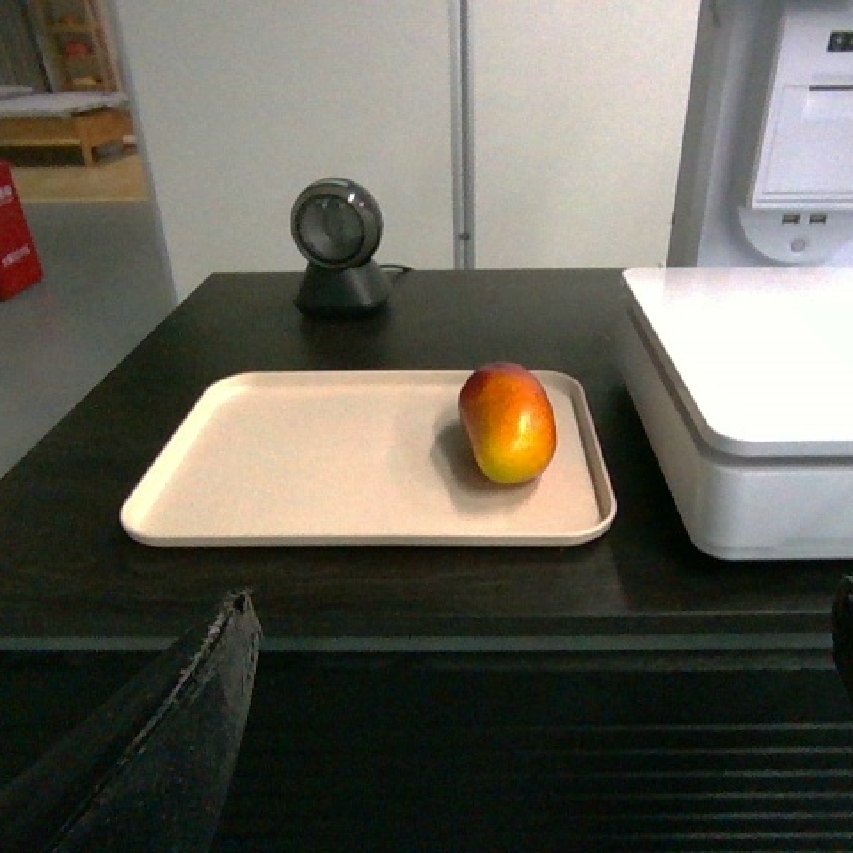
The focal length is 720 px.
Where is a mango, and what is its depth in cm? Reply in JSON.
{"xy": [505, 407], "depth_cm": 45.6}
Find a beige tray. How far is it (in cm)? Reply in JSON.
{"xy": [356, 457], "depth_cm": 50.3}
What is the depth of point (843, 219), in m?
0.630
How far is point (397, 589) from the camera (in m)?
0.396
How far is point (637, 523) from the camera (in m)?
0.439
